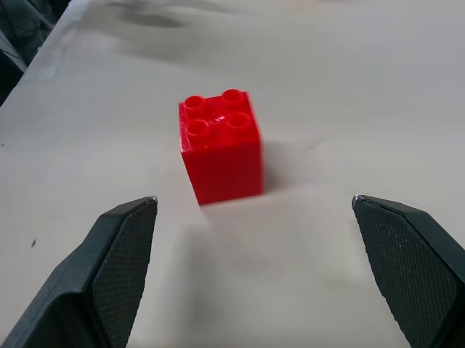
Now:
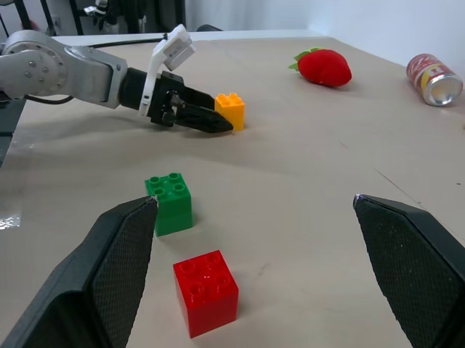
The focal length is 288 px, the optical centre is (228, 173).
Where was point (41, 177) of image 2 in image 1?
[90, 42]
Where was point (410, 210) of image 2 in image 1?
on the gripper
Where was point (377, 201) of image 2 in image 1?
on the gripper
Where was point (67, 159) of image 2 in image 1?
[119, 26]
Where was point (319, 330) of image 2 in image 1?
hidden
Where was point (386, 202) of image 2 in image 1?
on the gripper
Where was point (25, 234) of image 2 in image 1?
[64, 91]
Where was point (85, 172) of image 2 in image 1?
[134, 37]
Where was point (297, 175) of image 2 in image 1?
[407, 44]
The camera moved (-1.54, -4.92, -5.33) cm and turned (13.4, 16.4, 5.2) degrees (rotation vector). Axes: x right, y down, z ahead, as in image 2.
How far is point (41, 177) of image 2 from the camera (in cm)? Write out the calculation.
In image 1: (90, 42)
Lens distortion: small
Corrected for the turn = (90, 42) rotated by (-13.4, -16.4, -5.2) degrees = (-25, 117)
Shift in x = -25 − 41 = -66 px
Pixels from centre = -25 − 228 = -253 px
Depth = (focal length × move right − pixels from centre × move ahead) ÷ shift = (288 × (-1.54) − (-253) × (-5.33)) ÷ (-66) = (-443.52 − 1348.49) ÷ (-66) = -1792.01 ÷ (-66) = 27.2 cm
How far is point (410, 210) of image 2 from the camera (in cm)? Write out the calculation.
In image 1: it moves with the camera, so can't triangulate
Depth ≈ 7.7 cm
